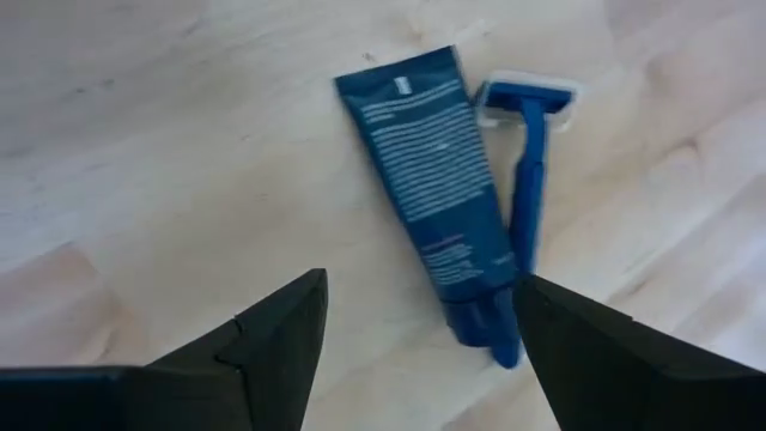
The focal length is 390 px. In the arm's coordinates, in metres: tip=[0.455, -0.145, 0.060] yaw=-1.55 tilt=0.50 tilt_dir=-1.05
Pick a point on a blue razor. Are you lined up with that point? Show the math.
Blue razor: pixel (528, 205)
Going straight down, the gripper lands at: (370, 260)
Error right in the picture ≈ 0.057 m
Error up in the picture ≈ 0.020 m
Picture right, in the arm's axes = (cos(yaw), sin(yaw)) = (cos(-1.55), sin(-1.55)) = (0.021, -1.000)
Picture up, in the arm's axes = (-sin(yaw), cos(yaw)) = (1.000, 0.021)
Move = error right × picture right + error up × picture up = 0.057 × (0.021, -1.000) + 0.020 × (1.000, 0.021) = (0.021, -0.057) m
Goal = tip + move = (0.455, -0.145) + (0.021, -0.057) = (0.476, -0.202) m
Length of the move = √(0.021² + (-0.057)²) = 0.061 m
Lined up (within 0.02 m)? 0.061 ≥ 0.02, so no
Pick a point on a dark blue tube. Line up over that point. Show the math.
Dark blue tube: pixel (432, 181)
Going straight down, the gripper lands at: (370, 260)
Error right in the picture ≈ 0.018 m
Error up in the picture ≈ 0.029 m
Picture right, in the arm's axes = (cos(yaw), sin(yaw)) = (cos(-1.55), sin(-1.55)) = (0.021, -1.000)
Picture up, in the arm's axes = (-sin(yaw), cos(yaw)) = (1.000, 0.021)
Move = error right × picture right + error up × picture up = 0.018 × (0.021, -1.000) + 0.029 × (1.000, 0.021) = (0.029, -0.017) m
Goal = tip + move = (0.455, -0.145) + (0.029, -0.017) = (0.484, -0.162) m
Length of the move = √(0.029² + (-0.017)²) = 0.034 m
Lined up before moving (within 0.02 m)? 0.034 ≥ 0.02, so no
